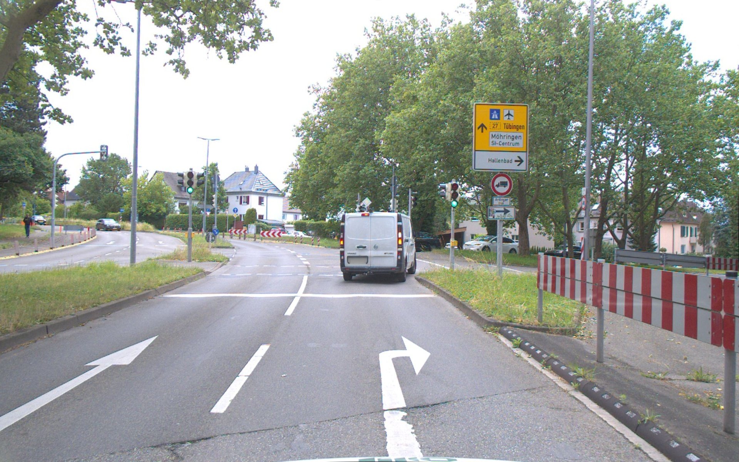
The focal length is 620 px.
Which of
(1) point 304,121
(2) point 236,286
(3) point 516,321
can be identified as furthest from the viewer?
(1) point 304,121

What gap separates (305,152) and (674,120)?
135 feet

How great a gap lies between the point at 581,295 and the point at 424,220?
159 feet

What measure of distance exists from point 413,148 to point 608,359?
98.4 ft

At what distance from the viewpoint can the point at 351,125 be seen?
52296mm

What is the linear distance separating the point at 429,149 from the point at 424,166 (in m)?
1.07

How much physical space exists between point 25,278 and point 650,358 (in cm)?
1409

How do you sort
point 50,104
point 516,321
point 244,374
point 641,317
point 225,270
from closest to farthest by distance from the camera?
1. point 641,317
2. point 244,374
3. point 516,321
4. point 50,104
5. point 225,270

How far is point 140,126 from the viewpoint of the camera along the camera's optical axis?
1968 centimetres

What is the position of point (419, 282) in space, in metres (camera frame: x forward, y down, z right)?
(17.84, 1.52, 1.26)

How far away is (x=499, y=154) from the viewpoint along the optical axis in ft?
54.9

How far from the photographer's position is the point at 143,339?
8772 mm

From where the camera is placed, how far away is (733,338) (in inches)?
182

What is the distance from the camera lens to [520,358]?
24.7ft

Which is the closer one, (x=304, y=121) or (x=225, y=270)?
(x=225, y=270)

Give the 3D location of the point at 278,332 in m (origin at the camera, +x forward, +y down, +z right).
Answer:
(9.27, 1.49, -1.45)

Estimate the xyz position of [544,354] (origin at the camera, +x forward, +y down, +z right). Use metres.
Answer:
(7.51, 1.47, 2.04)

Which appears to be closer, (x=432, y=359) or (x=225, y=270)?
(x=432, y=359)

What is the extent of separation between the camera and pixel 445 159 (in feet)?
118

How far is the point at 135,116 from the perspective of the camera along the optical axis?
19.4 meters

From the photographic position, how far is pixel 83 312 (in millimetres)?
10389

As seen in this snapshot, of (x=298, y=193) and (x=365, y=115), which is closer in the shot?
(x=365, y=115)

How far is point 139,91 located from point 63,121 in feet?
28.3
